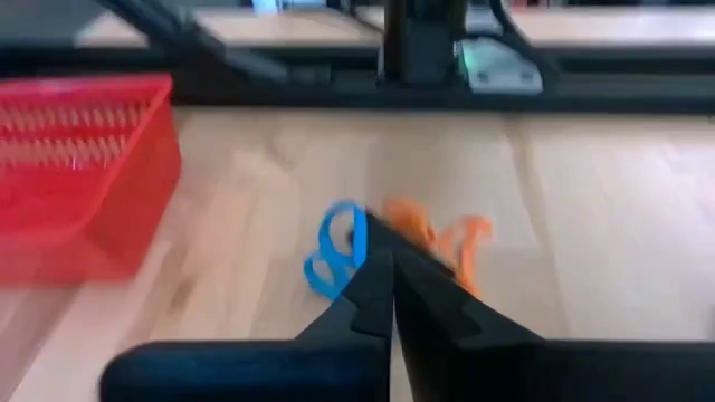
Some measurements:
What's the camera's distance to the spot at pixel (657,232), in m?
Somewhere near 0.195 meters.
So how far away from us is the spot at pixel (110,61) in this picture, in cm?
About 29.5 centimeters from the camera.
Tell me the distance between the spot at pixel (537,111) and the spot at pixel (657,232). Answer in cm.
About 11.4 centimeters apart.
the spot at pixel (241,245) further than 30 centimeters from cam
No.
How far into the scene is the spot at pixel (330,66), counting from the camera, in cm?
It's roughly 28.8 centimeters from the lens.
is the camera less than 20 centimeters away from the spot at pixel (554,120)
No.
